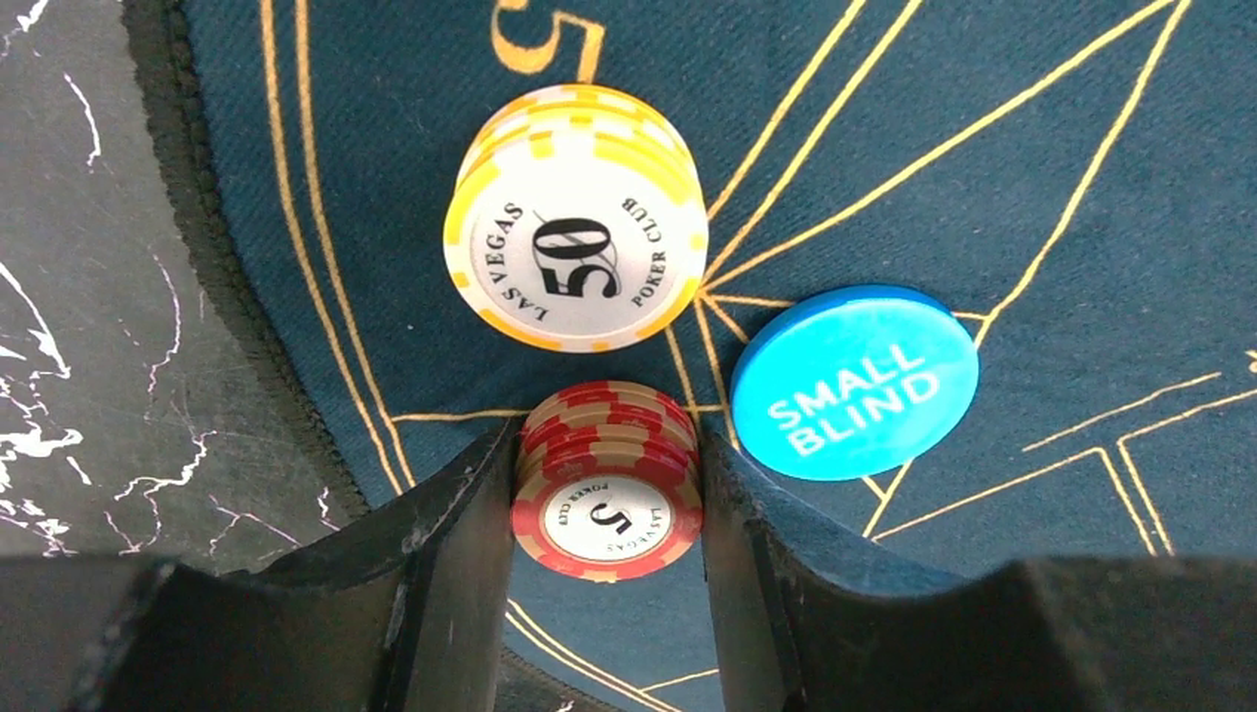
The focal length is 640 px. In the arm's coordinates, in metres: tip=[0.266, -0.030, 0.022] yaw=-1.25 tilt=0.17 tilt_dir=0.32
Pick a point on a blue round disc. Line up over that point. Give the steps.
Blue round disc: at (857, 367)
Where the gripper would land: (606, 438)
Gap right in the picture ≈ 0.049 m
Gap up in the picture ≈ 0.028 m
Picture right, in the arm's axes = (cos(yaw), sin(yaw)) = (cos(-1.25), sin(-1.25)) = (0.315, -0.949)
Picture up, in the arm's axes = (-sin(yaw), cos(yaw)) = (0.949, 0.315)
Move = gap right · picture right + gap up · picture up = 0.049 · (0.315, -0.949) + 0.028 · (0.949, 0.315) = (0.042, -0.038) m
Target = tip + move = (0.266, -0.030) + (0.042, -0.038) = (0.308, -0.068) m
Distance to move = √(0.042² + (-0.038)²) = 0.057 m
Lined up before moving (within 0.02 m)? 0.057 ≥ 0.02, so no
